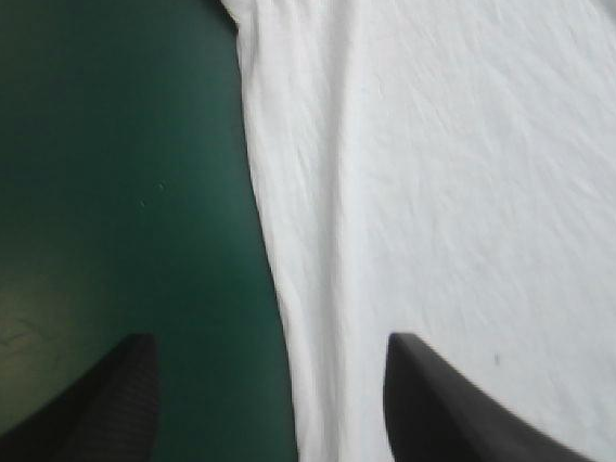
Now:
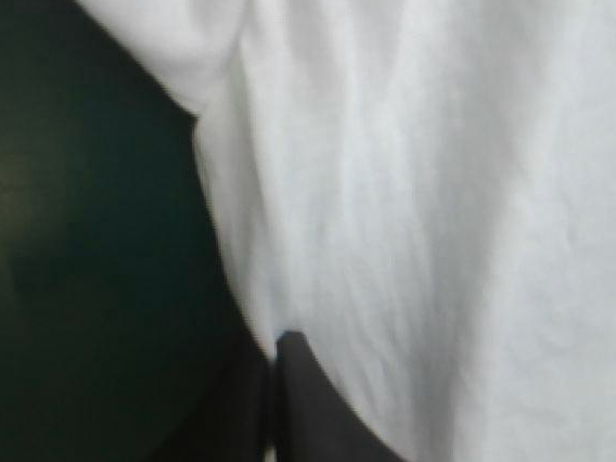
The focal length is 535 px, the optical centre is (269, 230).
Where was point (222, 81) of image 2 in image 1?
[253, 31]
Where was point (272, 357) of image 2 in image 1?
on the gripper
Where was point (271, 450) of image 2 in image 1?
on the gripper
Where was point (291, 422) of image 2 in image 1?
on the gripper
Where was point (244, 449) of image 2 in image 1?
on the gripper
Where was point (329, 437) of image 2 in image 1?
on the gripper
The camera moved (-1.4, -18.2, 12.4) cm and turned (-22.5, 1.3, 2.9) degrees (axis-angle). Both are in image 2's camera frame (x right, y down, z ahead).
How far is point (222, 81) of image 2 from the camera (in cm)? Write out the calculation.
In image 1: (253, 31)
Lens distortion: small
Without the rotation = (253, 31) rotated by (22.5, -1.3, -2.9) degrees = (215, -266)
Disparity in y = -266 - 81 = -347 px
Pixels from centre = -266 - 230 = -496 px
Depth = (focal length × move down - pixels from centre × move ahead) / disparity = (535 × (-18.2) - (-496) × 12.4) / (-347) = (-9737 - (-6150.4)) / (-347) = -3586.6 / (-347) = 10.3 cm
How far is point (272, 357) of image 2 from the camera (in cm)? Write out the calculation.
In image 1: it moves with the camera, so can't triangulate
Depth ≈ 10.4 cm
